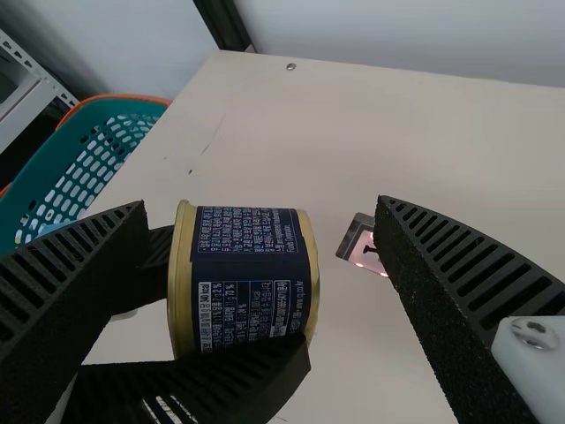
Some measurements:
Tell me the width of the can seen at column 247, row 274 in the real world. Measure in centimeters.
5.2 centimeters.
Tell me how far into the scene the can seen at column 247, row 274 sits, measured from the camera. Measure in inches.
4.7 inches.
